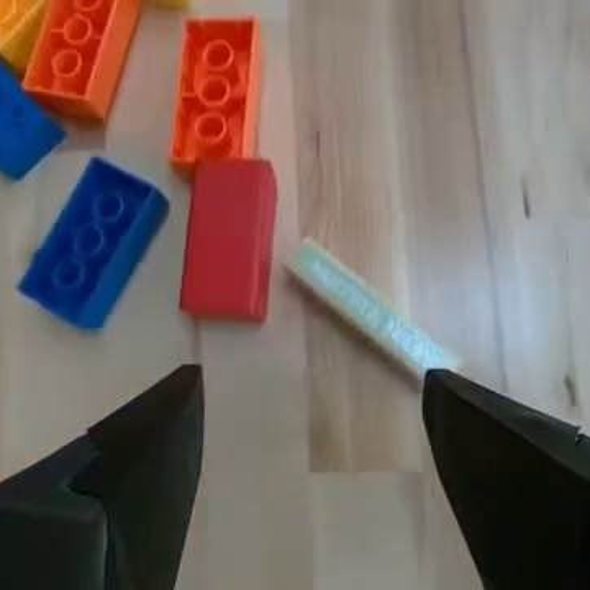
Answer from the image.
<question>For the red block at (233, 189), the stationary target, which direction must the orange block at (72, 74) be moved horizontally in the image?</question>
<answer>right</answer>
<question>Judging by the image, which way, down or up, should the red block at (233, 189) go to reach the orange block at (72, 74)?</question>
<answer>up</answer>
